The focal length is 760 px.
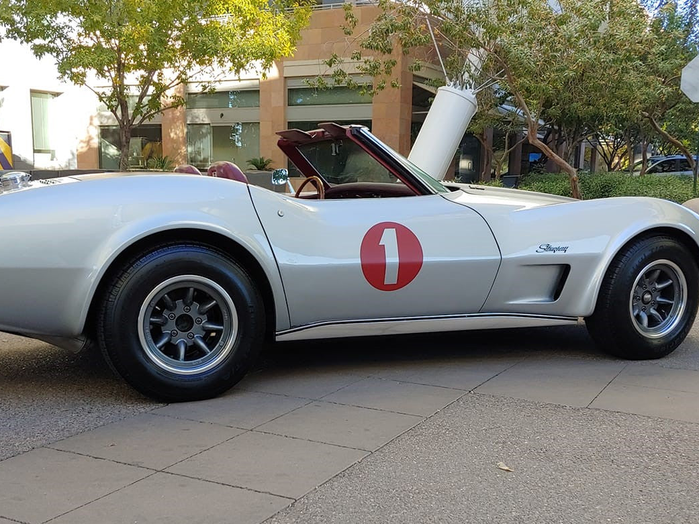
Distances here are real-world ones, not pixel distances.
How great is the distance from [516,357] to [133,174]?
2.66 metres

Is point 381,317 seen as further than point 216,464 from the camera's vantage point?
Yes

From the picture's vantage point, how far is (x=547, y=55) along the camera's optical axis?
1404 centimetres

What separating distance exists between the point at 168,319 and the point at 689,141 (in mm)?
42153

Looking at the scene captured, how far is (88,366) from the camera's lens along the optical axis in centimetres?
460

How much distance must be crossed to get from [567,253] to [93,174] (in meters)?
2.80

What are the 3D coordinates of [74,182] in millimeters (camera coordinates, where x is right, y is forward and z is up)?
(-1431, 3897, 416)

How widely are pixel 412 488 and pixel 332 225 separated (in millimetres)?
1725

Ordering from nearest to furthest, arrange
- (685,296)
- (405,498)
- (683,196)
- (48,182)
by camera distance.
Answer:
(405,498) → (48,182) → (685,296) → (683,196)

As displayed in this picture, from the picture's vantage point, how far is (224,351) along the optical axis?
391cm

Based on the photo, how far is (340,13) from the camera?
1027 inches

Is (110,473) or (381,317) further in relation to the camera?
(381,317)

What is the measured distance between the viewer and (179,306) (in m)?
3.83

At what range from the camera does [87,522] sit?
254 cm

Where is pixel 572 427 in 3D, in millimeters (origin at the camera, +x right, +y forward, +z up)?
(1047, 3625, -778)

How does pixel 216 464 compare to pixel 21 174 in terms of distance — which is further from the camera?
pixel 21 174

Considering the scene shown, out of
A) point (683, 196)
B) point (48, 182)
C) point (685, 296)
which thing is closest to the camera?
point (48, 182)

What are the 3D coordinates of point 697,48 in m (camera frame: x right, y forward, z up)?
(9.70, 21.68, 5.97)

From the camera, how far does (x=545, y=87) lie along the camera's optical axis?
14.4 meters

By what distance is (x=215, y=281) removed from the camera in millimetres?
3827

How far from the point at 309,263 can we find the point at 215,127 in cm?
2624

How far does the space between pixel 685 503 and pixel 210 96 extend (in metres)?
28.1

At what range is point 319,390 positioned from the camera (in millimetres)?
4184
